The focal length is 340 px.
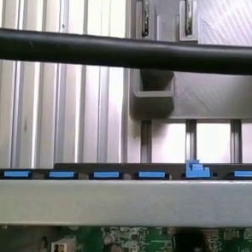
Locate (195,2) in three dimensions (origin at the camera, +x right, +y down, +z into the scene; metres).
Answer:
(0.058, -0.102, 0.282)

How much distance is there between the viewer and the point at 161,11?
30.8cm

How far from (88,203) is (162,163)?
0.570ft

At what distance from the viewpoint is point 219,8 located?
0.301 m

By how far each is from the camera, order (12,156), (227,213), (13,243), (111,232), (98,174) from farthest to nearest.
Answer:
(12,156)
(111,232)
(13,243)
(98,174)
(227,213)

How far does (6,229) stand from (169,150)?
5.71 inches

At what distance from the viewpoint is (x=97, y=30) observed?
1.058ft

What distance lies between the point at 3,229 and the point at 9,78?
0.544ft

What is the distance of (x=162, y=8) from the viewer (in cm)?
30.8

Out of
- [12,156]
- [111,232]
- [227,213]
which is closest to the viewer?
[227,213]

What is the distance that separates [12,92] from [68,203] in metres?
0.228

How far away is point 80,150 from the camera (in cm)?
30.6

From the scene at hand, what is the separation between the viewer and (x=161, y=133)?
297mm

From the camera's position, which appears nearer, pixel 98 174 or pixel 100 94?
pixel 98 174

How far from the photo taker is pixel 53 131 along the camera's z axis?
1.028ft

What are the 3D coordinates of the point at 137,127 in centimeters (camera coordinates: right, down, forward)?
(1.0, 0.2, 30.1)

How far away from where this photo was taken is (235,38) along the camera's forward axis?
0.294 metres

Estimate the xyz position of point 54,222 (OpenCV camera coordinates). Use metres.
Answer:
(-0.026, 0.035, 0.124)

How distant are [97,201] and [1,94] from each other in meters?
0.239

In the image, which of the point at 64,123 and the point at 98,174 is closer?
the point at 98,174

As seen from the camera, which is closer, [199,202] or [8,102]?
[199,202]

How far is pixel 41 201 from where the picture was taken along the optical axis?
0.126 metres

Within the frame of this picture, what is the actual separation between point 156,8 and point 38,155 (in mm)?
169
